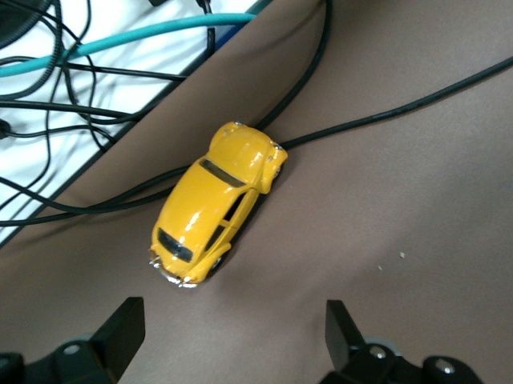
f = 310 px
[request] To center the gripper's aim on the yellow beetle car, which vertical direction in the camera picture? Tell me briefly.
[reply] Needs to go up.
[request] Report the distance the yellow beetle car lies ahead of the fingertips along the gripper's heading. Tell me briefly.
[reply] It's 1.6 cm.
[request] Can you confirm the yellow beetle car lies to the right of the end effector? Return a boolean.
[reply] false
